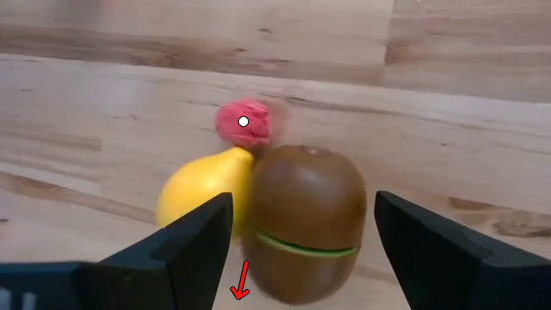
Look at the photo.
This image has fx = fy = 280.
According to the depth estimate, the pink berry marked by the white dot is 0.13 metres from the camera.
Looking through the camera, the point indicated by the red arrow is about 0.17 metres away.
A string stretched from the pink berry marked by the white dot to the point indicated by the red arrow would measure 0.11 metres.
